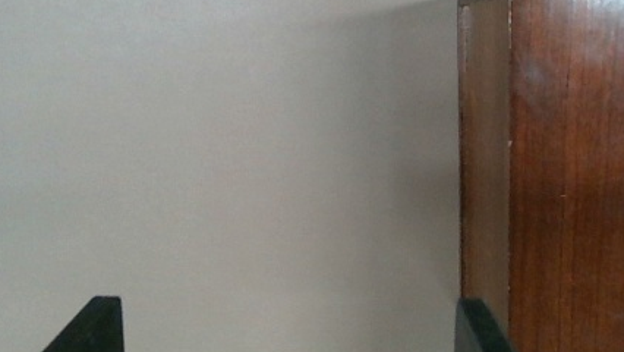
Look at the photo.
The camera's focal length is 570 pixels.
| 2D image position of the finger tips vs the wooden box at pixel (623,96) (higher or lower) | lower |
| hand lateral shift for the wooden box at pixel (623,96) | 8.3 in to the right |
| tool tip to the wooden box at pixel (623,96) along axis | 8.8 in |
